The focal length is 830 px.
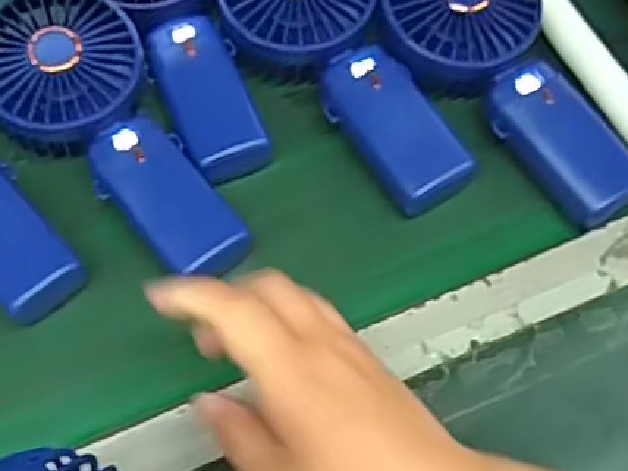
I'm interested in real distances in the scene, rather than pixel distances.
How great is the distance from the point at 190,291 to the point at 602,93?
0.280 meters

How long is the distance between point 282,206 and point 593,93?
0.180 meters

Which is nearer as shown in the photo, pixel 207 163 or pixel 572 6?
pixel 207 163

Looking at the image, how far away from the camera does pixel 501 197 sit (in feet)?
1.558

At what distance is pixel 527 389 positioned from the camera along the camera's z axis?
40.2 centimetres

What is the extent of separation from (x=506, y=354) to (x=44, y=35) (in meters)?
0.283

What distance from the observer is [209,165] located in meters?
0.440

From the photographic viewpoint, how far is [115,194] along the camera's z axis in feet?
1.391

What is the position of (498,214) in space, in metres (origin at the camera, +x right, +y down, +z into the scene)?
(0.100, -0.009, 0.475)

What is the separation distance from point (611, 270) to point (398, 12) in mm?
177

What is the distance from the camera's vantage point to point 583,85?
1.601 feet

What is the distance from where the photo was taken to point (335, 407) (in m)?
0.293

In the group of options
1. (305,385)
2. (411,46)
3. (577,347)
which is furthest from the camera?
(411,46)

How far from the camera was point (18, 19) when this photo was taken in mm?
451

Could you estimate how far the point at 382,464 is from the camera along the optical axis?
0.945ft

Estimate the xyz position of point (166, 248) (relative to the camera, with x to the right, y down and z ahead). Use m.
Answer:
(-0.074, 0.007, 0.412)

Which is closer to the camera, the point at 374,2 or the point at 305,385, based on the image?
the point at 305,385

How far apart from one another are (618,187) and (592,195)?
16 millimetres

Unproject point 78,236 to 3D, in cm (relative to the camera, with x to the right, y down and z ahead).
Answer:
(-13.0, 0.1, 45.2)

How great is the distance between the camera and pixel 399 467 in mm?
288

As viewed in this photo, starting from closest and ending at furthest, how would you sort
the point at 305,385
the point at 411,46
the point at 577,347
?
the point at 305,385, the point at 577,347, the point at 411,46

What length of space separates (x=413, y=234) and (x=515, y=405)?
120 mm
